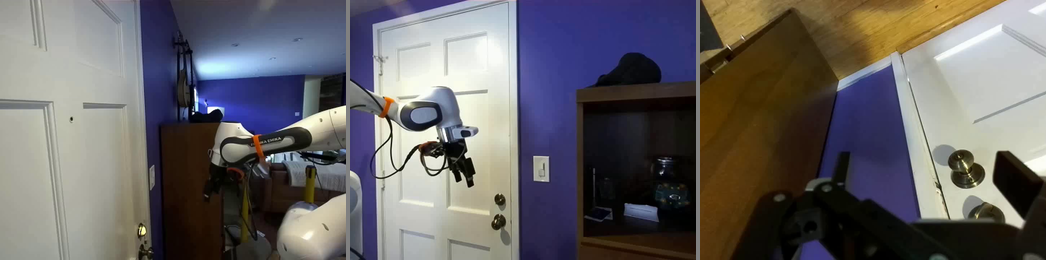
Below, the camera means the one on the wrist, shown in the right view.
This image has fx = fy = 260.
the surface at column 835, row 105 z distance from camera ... 117.4 centimetres
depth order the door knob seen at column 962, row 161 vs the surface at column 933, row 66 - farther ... The surface at column 933, row 66
